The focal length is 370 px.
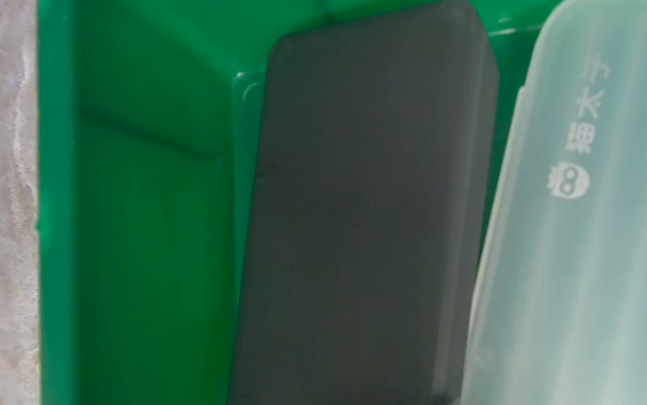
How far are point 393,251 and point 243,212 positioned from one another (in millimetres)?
70

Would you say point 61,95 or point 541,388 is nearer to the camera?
point 541,388

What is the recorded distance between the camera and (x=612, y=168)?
89 mm

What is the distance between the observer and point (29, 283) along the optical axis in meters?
0.197

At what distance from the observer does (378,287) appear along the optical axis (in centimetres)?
9.5

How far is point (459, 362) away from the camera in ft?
0.288

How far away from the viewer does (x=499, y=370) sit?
0.301 ft

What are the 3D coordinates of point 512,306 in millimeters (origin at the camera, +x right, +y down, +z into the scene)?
(53, 27, 94)

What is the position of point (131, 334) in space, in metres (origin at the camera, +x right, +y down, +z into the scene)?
(-0.052, 0.035, 0.112)

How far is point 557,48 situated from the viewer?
99 mm

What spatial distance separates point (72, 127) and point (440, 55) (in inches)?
3.70

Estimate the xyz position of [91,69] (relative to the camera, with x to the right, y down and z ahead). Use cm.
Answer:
(-5.8, -3.1, 11.2)

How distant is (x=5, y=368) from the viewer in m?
0.197

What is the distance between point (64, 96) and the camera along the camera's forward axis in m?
0.108

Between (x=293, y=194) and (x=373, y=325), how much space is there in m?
0.044

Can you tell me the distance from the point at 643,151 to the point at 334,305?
0.093 metres

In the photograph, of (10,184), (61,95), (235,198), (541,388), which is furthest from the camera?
(10,184)

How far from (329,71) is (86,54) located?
6.2cm

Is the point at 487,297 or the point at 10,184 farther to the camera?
the point at 10,184

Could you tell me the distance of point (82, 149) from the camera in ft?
0.353

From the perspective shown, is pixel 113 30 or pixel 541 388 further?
pixel 113 30

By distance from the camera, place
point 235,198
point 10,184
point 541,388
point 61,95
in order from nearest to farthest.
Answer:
point 541,388
point 61,95
point 235,198
point 10,184
